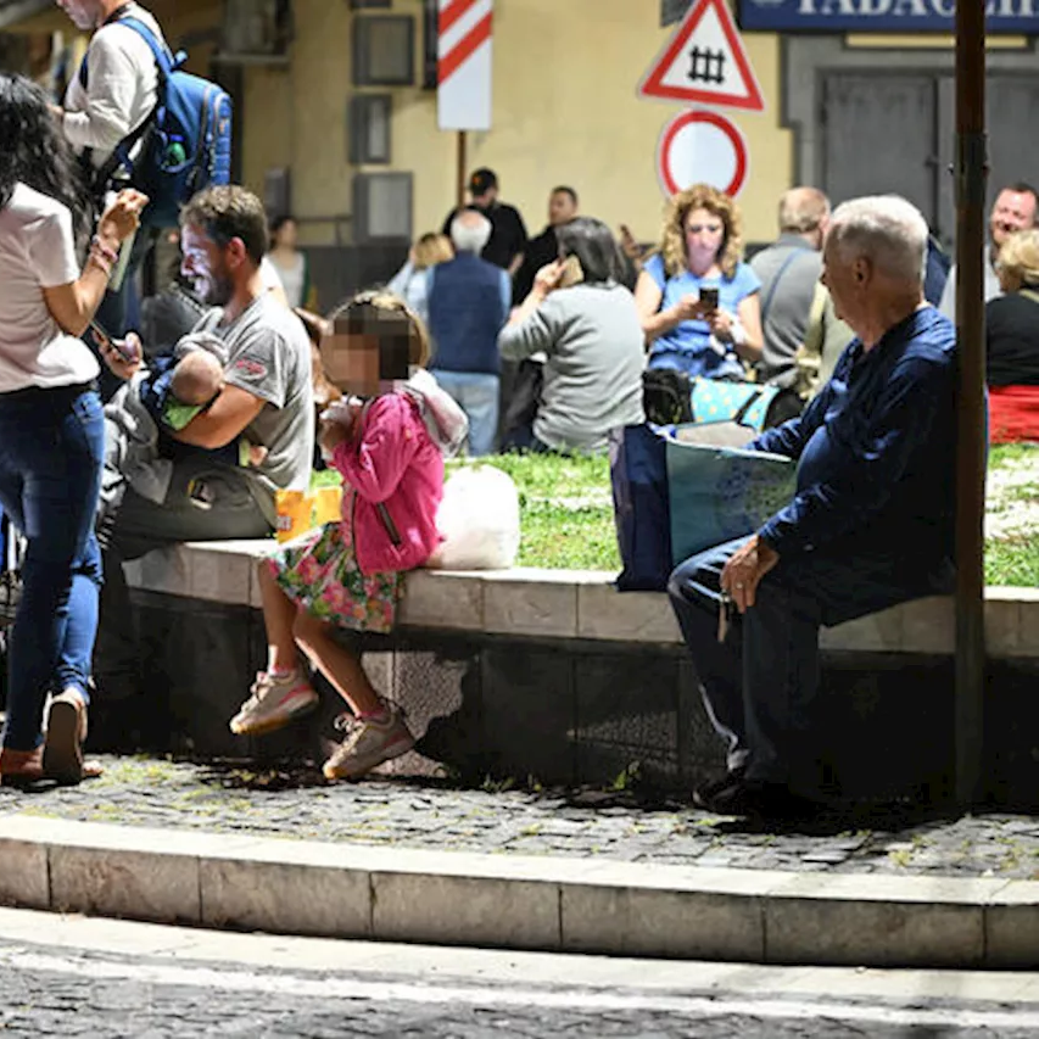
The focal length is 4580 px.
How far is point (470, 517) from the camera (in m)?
13.113
